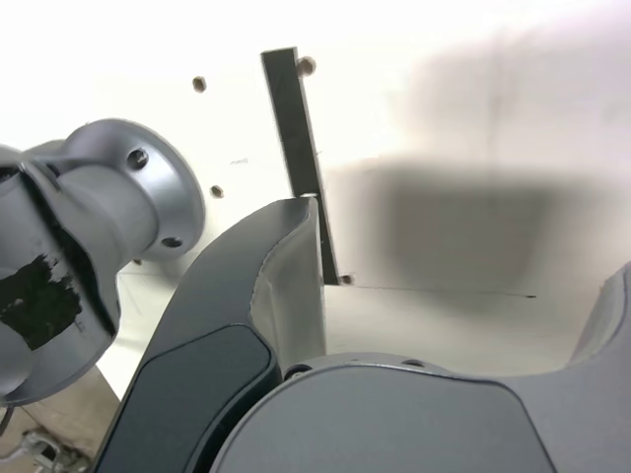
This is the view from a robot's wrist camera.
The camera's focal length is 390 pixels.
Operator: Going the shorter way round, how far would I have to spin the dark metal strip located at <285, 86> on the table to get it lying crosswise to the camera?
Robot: 79°
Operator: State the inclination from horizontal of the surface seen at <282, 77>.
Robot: 0°
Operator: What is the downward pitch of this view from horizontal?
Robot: 53°
